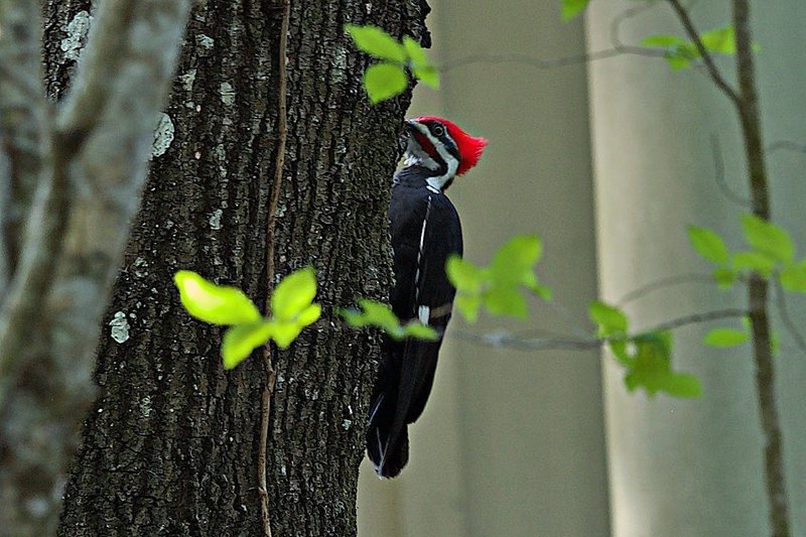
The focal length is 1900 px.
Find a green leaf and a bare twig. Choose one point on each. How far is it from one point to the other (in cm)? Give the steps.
Green leaf: pixel (214, 300), depth ≈ 167.0 cm
Bare twig: pixel (584, 341), depth ≈ 173.7 cm
Offset across the image ≈ 33.5 cm
Depth offset = 173.7 - 167.0 = 6.7 cm
Total distance = sqrt(offset across the image^2 + depth offset^2) = sqrt(33.5^2 + 6.7^2) = 34.2 cm
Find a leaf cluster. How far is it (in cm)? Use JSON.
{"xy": [248, 314], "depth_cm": 166.1}
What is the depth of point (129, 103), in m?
1.503
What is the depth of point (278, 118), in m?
2.306
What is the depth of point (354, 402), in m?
2.394
